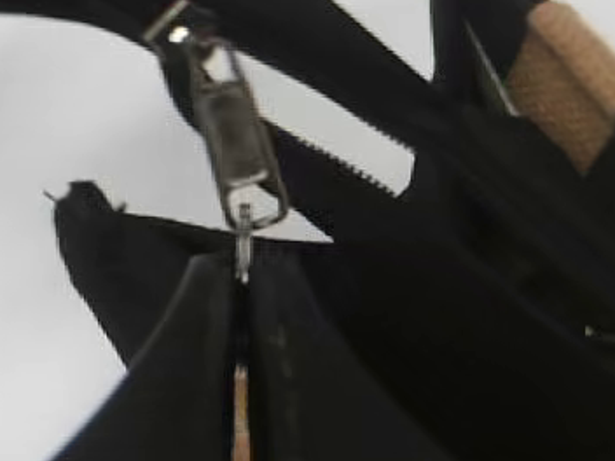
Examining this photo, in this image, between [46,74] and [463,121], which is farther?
[46,74]

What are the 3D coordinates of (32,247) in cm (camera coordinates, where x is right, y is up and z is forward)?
(-11.7, -0.7, 36.0)

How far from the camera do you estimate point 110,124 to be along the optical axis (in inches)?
14.58

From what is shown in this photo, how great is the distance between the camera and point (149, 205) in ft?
1.166

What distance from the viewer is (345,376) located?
0.089 meters

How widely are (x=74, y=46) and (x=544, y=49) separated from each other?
0.886 feet

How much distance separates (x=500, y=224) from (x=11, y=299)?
0.256 m

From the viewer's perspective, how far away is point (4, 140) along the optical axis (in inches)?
14.88

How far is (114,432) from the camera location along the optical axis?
78 millimetres

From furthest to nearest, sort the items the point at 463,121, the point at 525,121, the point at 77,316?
the point at 77,316 > the point at 525,121 > the point at 463,121

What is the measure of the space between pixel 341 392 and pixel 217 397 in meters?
0.012

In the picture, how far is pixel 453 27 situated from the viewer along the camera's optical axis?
0.186 meters

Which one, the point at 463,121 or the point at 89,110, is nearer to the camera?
the point at 463,121

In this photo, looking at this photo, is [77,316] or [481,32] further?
[77,316]

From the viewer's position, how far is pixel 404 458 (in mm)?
75

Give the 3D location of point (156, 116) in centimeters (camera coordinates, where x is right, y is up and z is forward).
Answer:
(-6.6, 5.0, 36.7)

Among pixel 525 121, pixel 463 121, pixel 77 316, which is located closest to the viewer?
pixel 463 121

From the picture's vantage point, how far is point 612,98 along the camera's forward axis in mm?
158

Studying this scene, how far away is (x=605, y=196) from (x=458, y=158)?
0.107 ft

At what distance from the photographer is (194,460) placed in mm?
74

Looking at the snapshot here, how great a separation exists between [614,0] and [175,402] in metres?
0.314

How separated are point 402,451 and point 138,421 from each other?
0.078ft

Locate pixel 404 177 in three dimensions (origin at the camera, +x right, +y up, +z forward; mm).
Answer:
(38, 21, 343)
